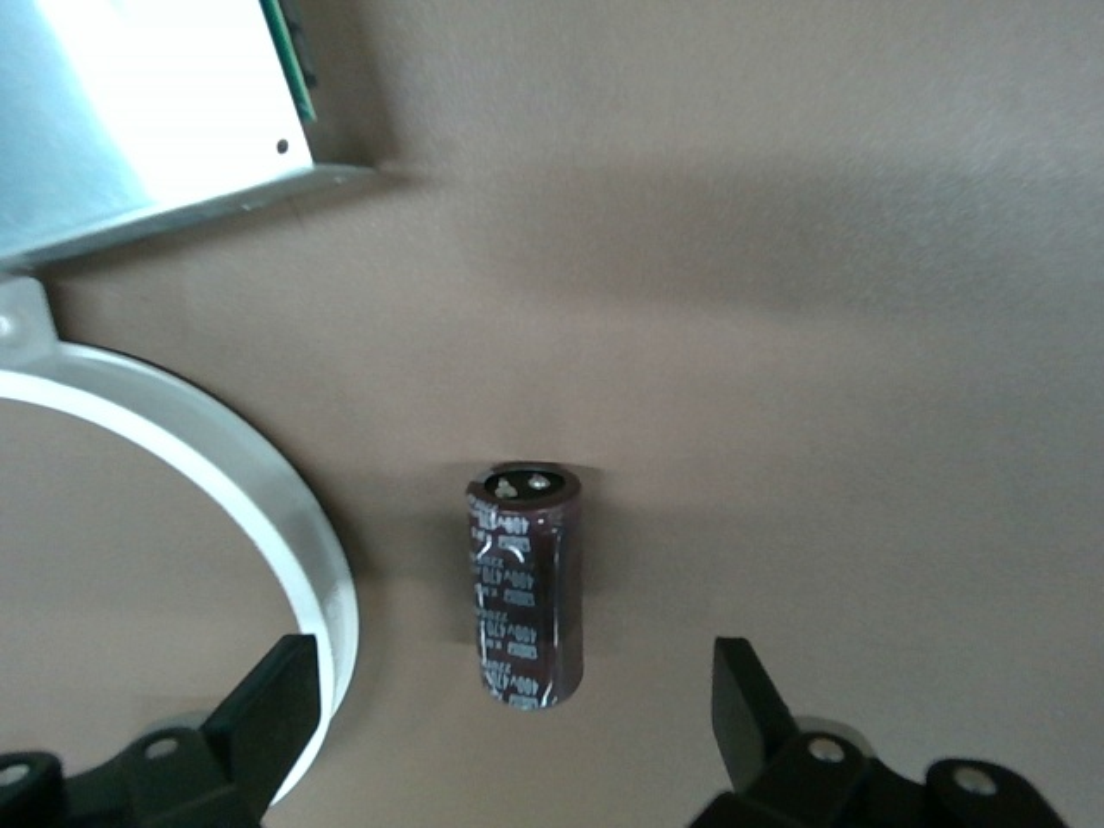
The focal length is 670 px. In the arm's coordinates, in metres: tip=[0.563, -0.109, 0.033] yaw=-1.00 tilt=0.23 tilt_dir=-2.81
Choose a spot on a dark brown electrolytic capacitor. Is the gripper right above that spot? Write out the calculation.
Dark brown electrolytic capacitor: pixel (523, 504)
Going straight down, the gripper lands at: (520, 644)
Error right in the picture ~ 0.002 m
Error up in the picture ~ 0.039 m
Picture right, in the arm's axes = (cos(yaw), sin(yaw)) = (cos(-1.00), sin(-1.00)) = (0.540, -0.841)
Picture up, in the arm's axes = (-sin(yaw), cos(yaw)) = (0.841, 0.540)
Move = error right * picture right + error up * picture up = 0.002 * (0.540, -0.841) + 0.039 * (0.841, 0.540) = (0.034, 0.019) m
New position = tip + move = (0.563, -0.109) + (0.034, 0.019) = (0.597, -0.090) m
Length of the move = sqrt(0.034**2 + 0.019**2) = 0.039 m
Lined up (within 0.02 m)? 0.039 >= 0.02, so no
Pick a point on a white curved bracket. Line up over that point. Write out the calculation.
White curved bracket: pixel (128, 397)
Going straight down, the gripper lands at: (520, 644)
Error right in the picture ~ -0.098 m
Error up in the picture ~ 0.066 m
Picture right, in the arm's axes = (cos(yaw), sin(yaw)) = (cos(-1.00), sin(-1.00)) = (0.540, -0.841)
Picture up, in the arm's axes = (-sin(yaw), cos(yaw)) = (0.841, 0.540)
Move = error right * picture right + error up * picture up = -0.098 * (0.540, -0.841) + 0.066 * (0.841, 0.540) = (0.003, 0.118) m
New position = tip + move = (0.563, -0.109) + (0.003, 0.118) = (0.566, 0.009) m
Length of the move = sqrt(0.003**2 + 0.118**2) = 0.118 m
Lined up to begin with (within 0.02 m)? 0.118 >= 0.02, so no
